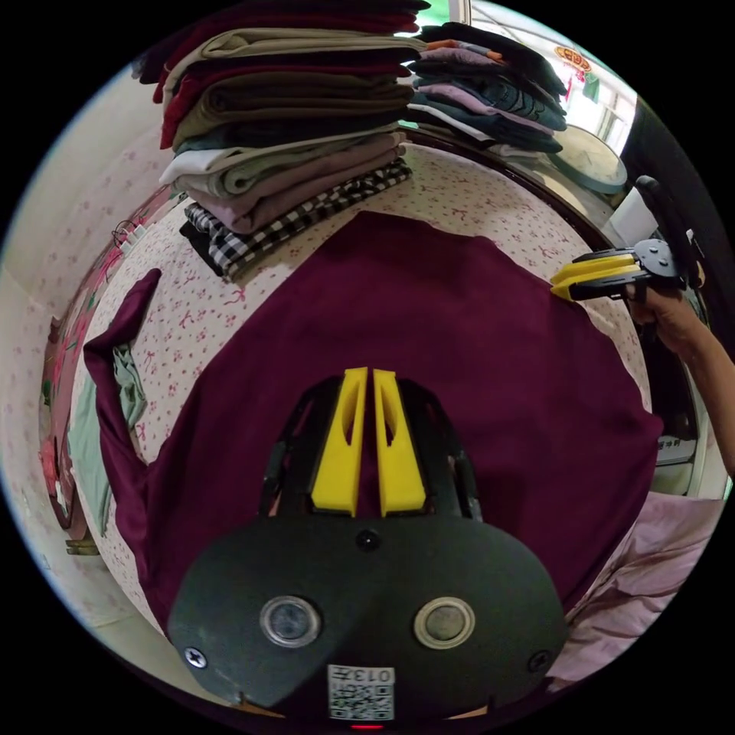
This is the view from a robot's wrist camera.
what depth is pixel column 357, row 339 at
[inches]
6.9

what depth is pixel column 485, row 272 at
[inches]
7.7

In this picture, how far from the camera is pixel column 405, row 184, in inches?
10.3

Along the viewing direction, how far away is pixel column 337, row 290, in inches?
7.6

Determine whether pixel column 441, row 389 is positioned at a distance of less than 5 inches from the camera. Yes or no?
no

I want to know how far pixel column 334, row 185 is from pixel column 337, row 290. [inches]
6.4

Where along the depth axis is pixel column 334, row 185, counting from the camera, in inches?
8.3

